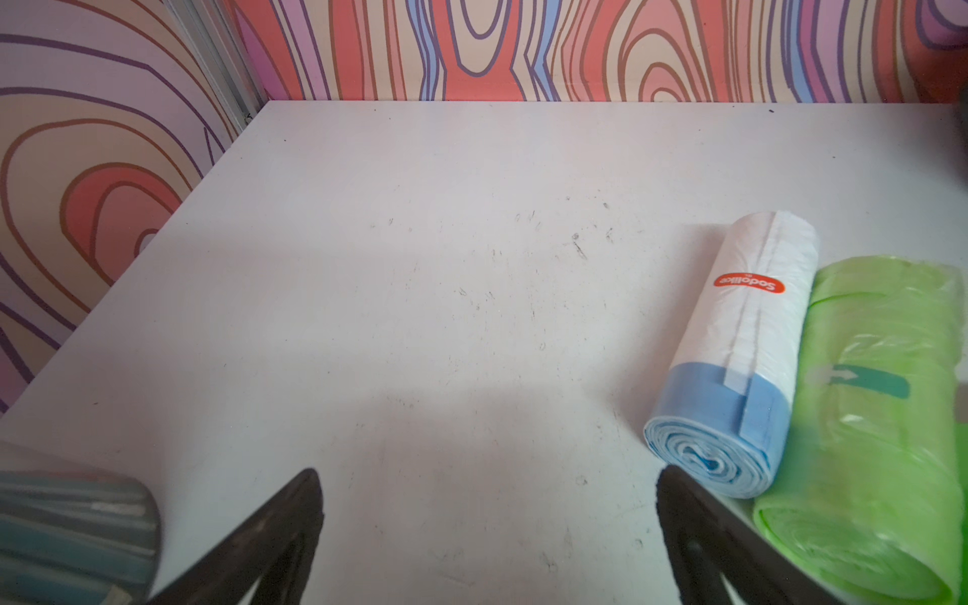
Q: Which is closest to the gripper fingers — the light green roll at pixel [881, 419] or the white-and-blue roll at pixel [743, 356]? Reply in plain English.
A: Closer one's the white-and-blue roll.
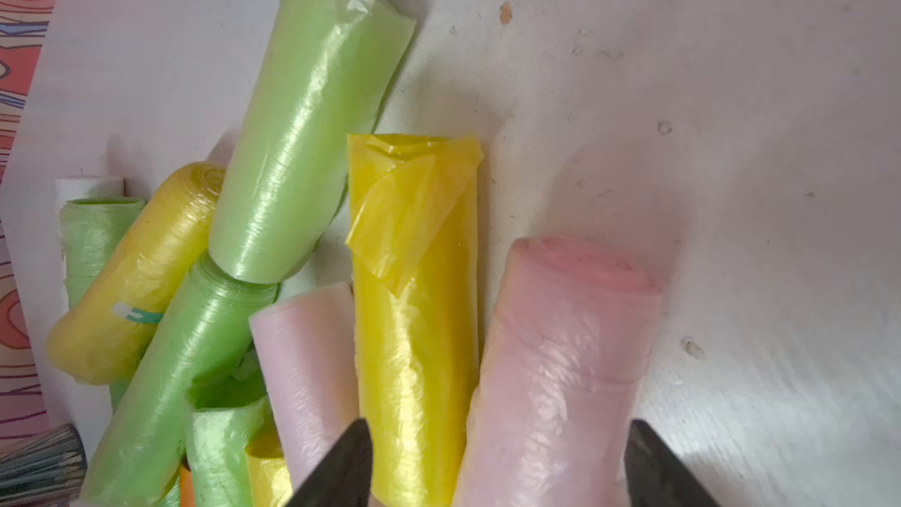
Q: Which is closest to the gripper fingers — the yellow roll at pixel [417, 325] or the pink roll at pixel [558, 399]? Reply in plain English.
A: Closer one's the pink roll.
